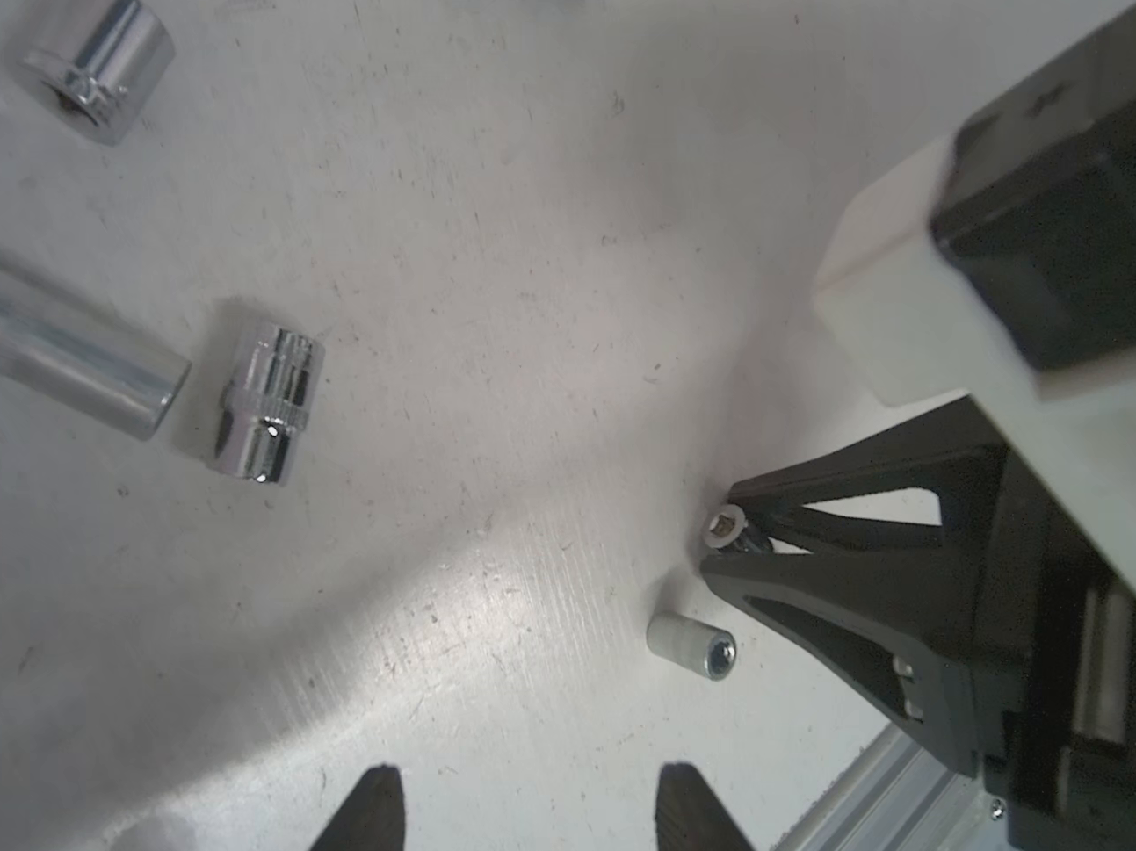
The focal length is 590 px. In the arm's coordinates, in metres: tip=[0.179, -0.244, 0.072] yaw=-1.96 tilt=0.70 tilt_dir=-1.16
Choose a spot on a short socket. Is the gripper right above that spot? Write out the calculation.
Short socket: at (278, 358)
Where the gripper would land: (375, 663)
Offset right in the image ≈ -0.025 m
Offset up in the image ≈ 0.066 m
Image right, in the arm's axes = (cos(yaw), sin(yaw)) = (cos(-1.96), sin(-1.96)) = (-0.379, -0.925)
Image up, in the arm's axes = (-sin(yaw), cos(yaw)) = (0.925, -0.379)
Move = offset right × image right + offset up × image up = -0.025 × (-0.379, -0.925) + 0.066 × (0.925, -0.379) = (0.071, -0.002) m
Target = tip + move = (0.179, -0.244) + (0.071, -0.002) = (0.250, -0.246) m
Length of the move = √(0.071² + (-0.002)²) = 0.071 m
Lined up (within 0.02 m)? 0.071 ≥ 0.02, so no
